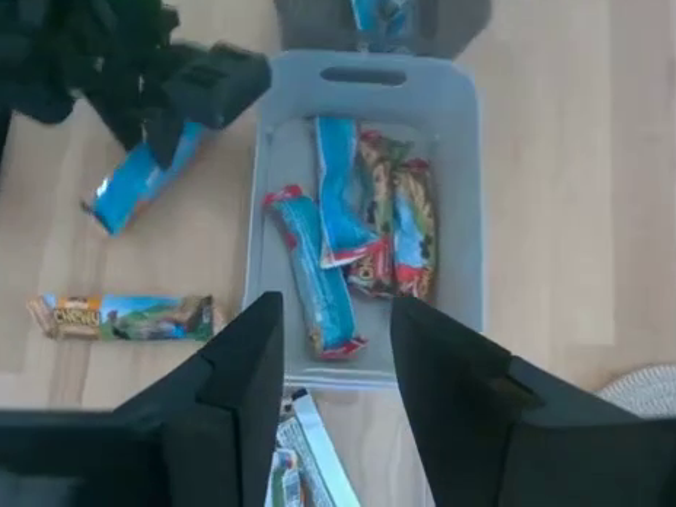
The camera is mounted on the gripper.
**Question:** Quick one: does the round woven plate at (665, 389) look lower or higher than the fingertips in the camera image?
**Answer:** Lower.

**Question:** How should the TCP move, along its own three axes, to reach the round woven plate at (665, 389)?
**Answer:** 249 millimetres to the right, 153 millimetres down and 174 millimetres forward.

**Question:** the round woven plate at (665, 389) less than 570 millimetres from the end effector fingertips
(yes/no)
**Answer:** Yes.

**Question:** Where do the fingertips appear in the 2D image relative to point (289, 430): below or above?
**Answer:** Above.

